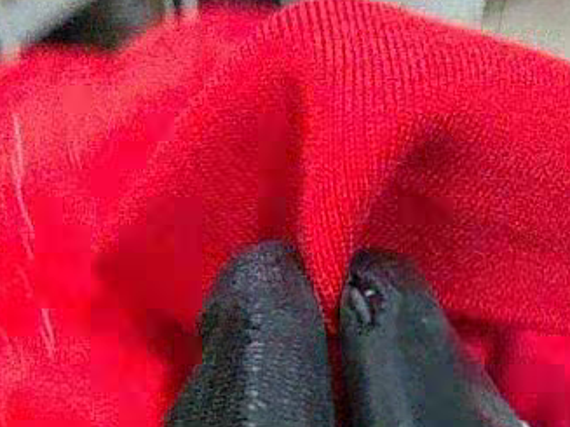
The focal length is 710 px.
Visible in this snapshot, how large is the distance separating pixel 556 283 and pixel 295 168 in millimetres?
50

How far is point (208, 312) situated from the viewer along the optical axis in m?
0.076

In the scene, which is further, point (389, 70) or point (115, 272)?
point (115, 272)

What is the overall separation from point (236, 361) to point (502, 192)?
5.5cm

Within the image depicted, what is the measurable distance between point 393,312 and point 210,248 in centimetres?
4.4

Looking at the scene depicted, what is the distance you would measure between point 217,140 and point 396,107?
2.7cm

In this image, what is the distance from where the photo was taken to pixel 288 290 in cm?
7.7

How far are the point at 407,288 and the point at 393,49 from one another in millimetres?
33

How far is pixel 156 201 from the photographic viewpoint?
11.3cm

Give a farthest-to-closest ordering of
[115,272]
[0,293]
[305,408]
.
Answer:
1. [0,293]
2. [115,272]
3. [305,408]

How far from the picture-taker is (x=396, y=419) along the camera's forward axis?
0.205ft

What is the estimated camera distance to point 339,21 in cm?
9.5

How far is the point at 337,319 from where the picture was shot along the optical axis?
0.081 m

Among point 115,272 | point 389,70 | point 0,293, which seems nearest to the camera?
point 389,70

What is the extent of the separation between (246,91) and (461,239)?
39 mm

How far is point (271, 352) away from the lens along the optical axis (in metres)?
0.067

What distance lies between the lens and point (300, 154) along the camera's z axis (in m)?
0.095

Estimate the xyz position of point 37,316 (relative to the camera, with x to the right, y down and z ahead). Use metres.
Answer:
(-0.063, 0.026, 0.177)

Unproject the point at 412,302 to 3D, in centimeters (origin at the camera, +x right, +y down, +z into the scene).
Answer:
(1.4, 1.0, 7.6)

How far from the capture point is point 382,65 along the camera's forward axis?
9.2 centimetres

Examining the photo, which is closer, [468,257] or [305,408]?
[305,408]

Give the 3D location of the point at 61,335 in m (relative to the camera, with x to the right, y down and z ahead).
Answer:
(-0.053, 0.029, 0.167)

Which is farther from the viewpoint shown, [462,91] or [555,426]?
[555,426]
